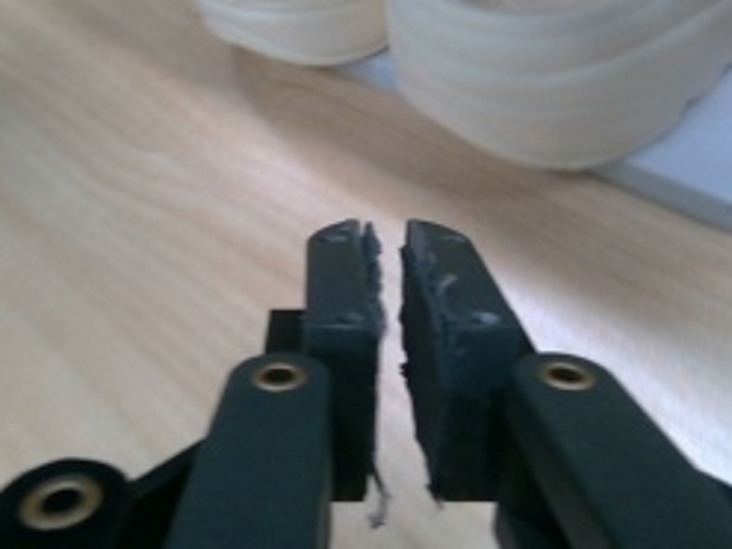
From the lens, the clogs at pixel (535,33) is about 143mm away.
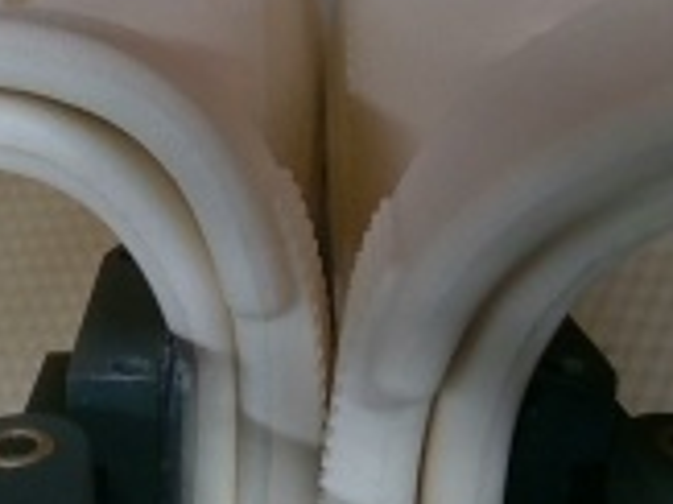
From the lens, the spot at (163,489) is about 78mm away.
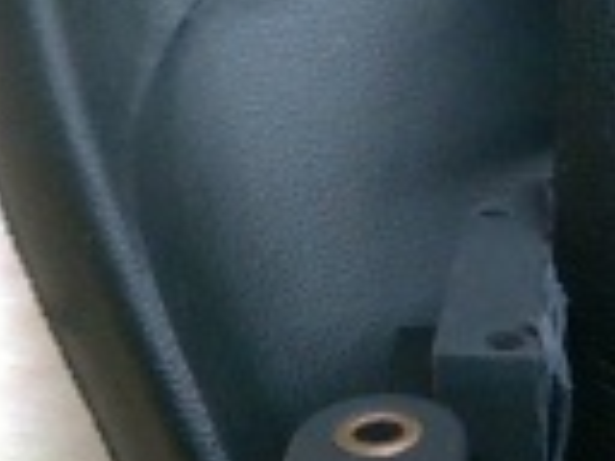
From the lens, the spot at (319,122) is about 107mm away.
